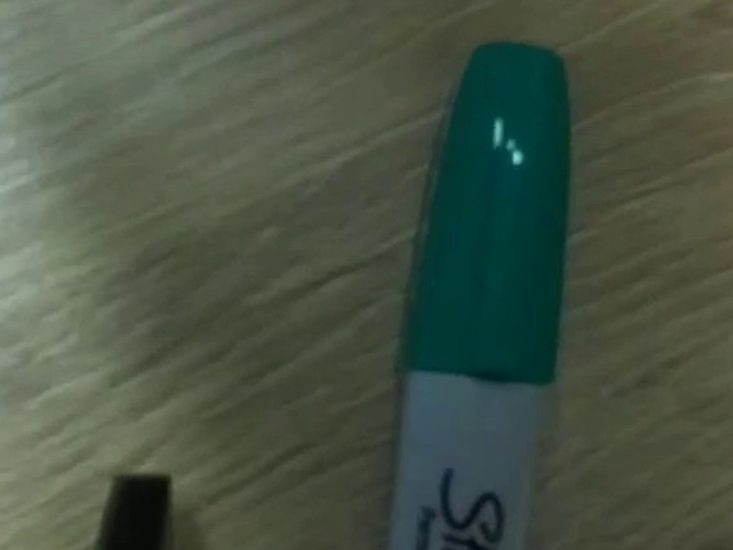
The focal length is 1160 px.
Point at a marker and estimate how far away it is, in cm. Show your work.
Location: (493, 222)
Opposite edges: (403, 408), (543, 421)
Size in the image = √((543 − 403)² + (421 − 408)²) = 141 px
Physical size ≈ 2.3 cm
Depth = focal length × physical size ÷ size in the image = 1160 × 2.3 ÷ 141 = 18.9 cm
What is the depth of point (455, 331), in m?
0.18
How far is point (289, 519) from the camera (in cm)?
19.9
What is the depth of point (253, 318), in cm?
19.8
